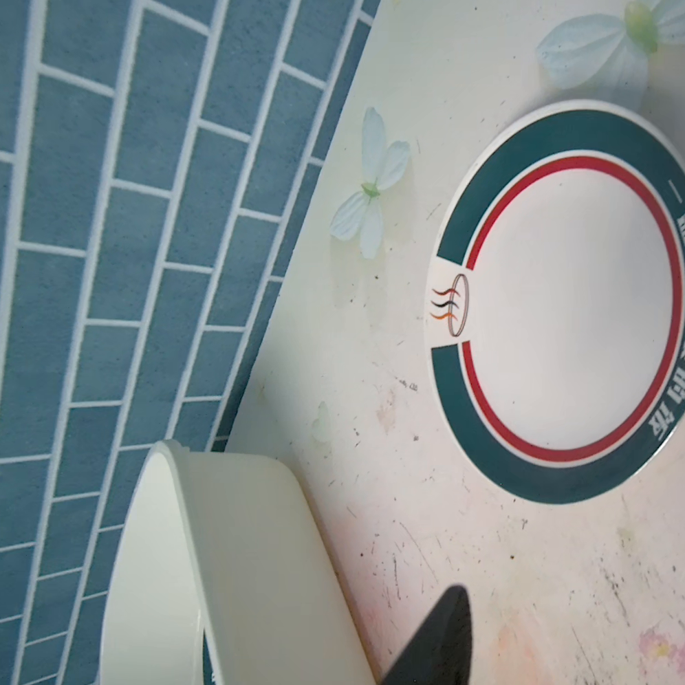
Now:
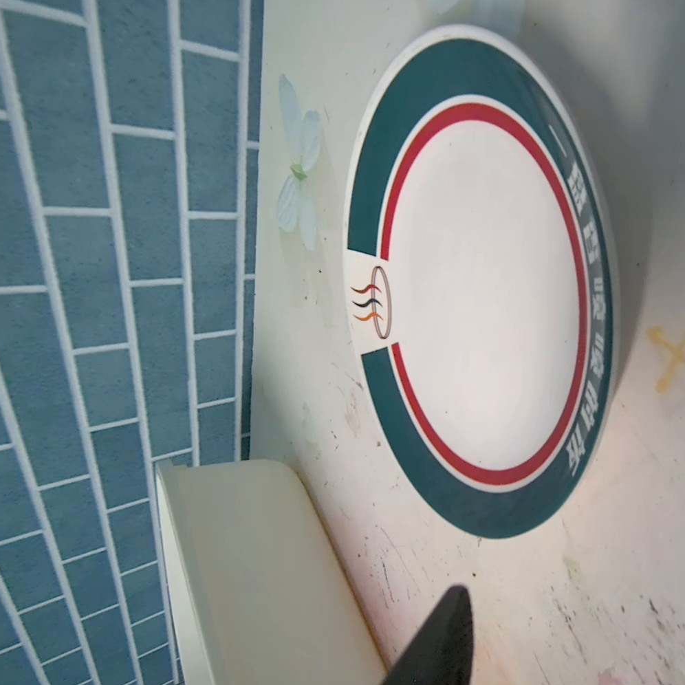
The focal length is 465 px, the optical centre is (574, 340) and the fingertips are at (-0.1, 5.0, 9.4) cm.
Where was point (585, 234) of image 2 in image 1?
out of view
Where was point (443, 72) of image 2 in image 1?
[572, 131]
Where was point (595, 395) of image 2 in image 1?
out of view
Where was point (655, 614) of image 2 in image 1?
out of view
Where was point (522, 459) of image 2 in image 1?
[595, 438]
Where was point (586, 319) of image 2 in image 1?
[679, 322]
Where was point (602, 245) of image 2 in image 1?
out of view
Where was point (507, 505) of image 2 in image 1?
[579, 475]
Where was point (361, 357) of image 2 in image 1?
[430, 350]
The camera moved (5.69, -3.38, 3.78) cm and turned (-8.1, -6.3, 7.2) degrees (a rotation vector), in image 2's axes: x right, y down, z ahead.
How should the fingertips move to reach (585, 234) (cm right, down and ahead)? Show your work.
Match in image 1: out of view, so can't triangulate
Depth: about 13.6 cm
Right of the camera: about 0.3 cm
Down from the camera: about -2.9 cm
Offset = (right, down, depth) - fingertips = (0.3, -2.9, 13.6) - (-0.1, 5.0, 9.4) = (0.4, -7.9, 4.2) cm
Would closing now pinch that exact spot? no
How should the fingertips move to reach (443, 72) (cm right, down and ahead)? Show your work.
Match in image 1: (572, 131)
Lens distortion: small
With the camera's turn undone = (572, 131) rotated by (8.1, 6.3, -7.2) degrees = (592, 44)
Disparity in x = 592 - 443 = 149 px
Pixels from centre = 592 - 574 = 18 px
Depth = (focal length * move right - pixels from centre * move ahead) / disparity = (465 * 5.69 - 18 * 3.78) / 149 = (2645.85 - 68.04) / 149 = 2577.81 / 149 = 17.3 cm
Right of the camera: about -4.9 cm
Down from the camera: about -9.4 cm
Offset = (right, down, depth) - fingertips = (-4.9, -9.4, 17.3) - (-0.1, 5.0, 9.4) = (-4.8, -14.4, 7.9) cm
Would closing now pinch that exact spot? no
